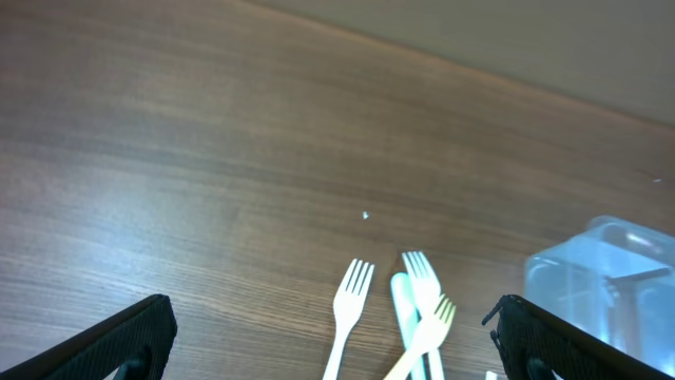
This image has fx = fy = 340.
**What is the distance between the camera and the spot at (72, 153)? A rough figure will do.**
33 centimetres or so.

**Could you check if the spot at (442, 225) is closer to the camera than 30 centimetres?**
no

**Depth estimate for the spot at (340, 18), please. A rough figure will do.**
The depth is 46 centimetres.

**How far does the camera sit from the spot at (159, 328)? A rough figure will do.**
Around 9 centimetres.

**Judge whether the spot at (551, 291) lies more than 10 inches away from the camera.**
yes

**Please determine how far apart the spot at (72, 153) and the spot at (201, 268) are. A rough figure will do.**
About 17 centimetres apart.

